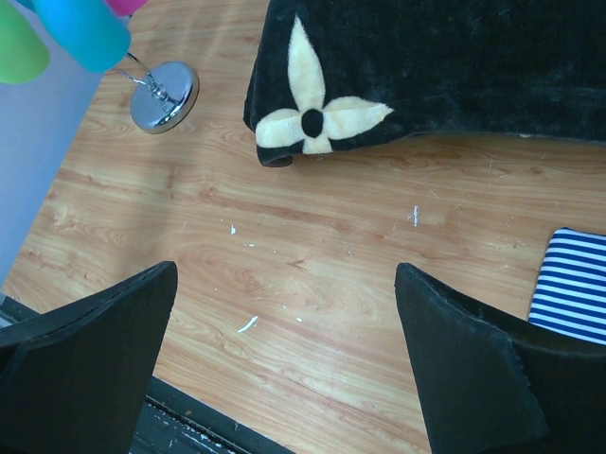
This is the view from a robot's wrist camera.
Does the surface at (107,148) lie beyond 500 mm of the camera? yes
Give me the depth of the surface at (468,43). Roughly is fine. around 279 mm
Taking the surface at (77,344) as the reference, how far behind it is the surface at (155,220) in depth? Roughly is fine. around 519 mm
